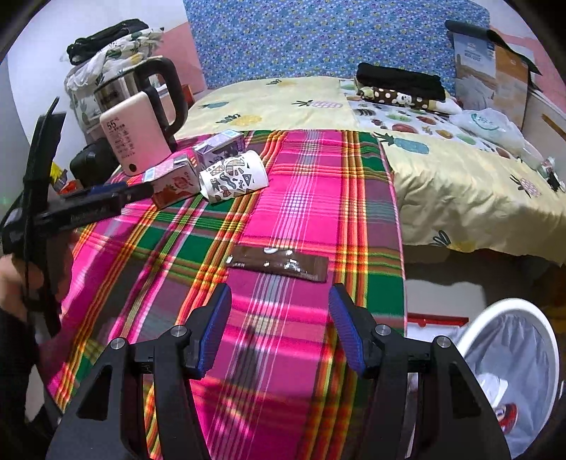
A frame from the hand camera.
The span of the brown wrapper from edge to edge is 2.5 cm.
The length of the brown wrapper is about 9.2 cm.
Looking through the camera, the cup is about 26.2 cm away.
